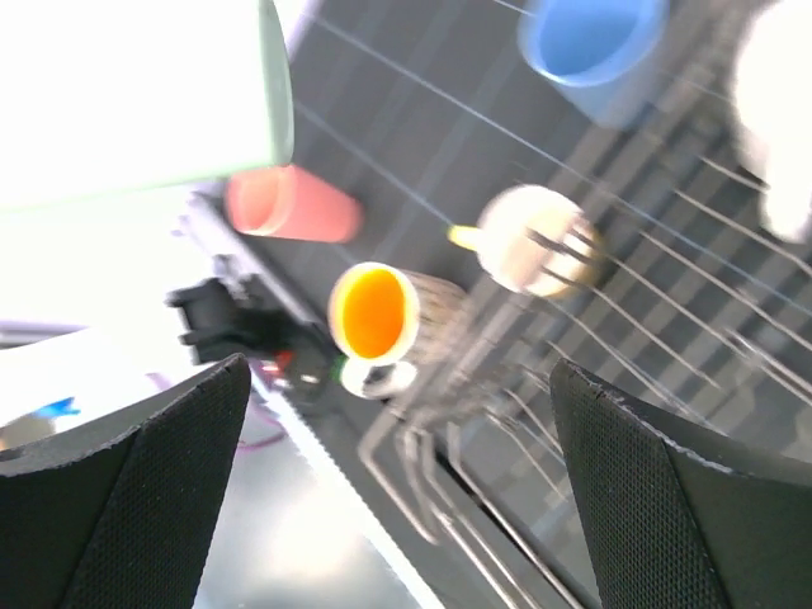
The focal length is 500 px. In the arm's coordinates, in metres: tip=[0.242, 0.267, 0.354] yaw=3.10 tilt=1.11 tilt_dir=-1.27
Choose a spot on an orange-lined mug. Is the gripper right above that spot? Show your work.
Orange-lined mug: pixel (374, 311)
Where the gripper would land: (621, 371)
Error right in the image ≈ -0.209 m
Error up in the image ≈ 0.056 m
Image right, in the arm's axes = (cos(yaw), sin(yaw)) = (cos(3.10), sin(3.10)) = (-0.999, 0.042)
Image up, in the arm's axes = (-sin(yaw), cos(yaw)) = (-0.042, -0.999)
Move = error right × image right + error up × image up = -0.209 × (-0.999, 0.042) + 0.056 × (-0.042, -0.999) = (0.206, -0.065) m
New position = tip + move = (0.242, 0.267) + (0.206, -0.065) = (0.448, 0.202) m
Length of the move = √(0.206² + (-0.065)²) = 0.216 m
Lined up (within 0.02 m)? 0.216 ≥ 0.02, so no
